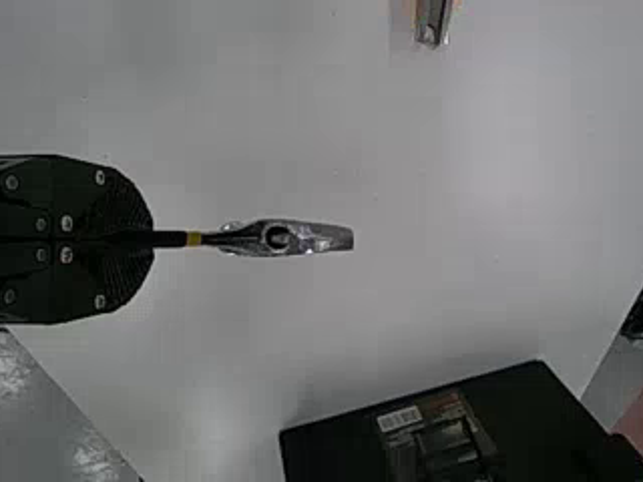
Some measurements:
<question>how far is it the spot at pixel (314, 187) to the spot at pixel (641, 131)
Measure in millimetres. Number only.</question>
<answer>263</answer>
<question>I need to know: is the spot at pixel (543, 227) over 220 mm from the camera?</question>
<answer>Yes</answer>
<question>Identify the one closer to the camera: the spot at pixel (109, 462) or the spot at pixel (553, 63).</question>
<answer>spot at pixel (553, 63)</answer>
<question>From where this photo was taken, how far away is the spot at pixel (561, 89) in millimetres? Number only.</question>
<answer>309</answer>
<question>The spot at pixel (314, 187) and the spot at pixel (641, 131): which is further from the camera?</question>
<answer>spot at pixel (641, 131)</answer>
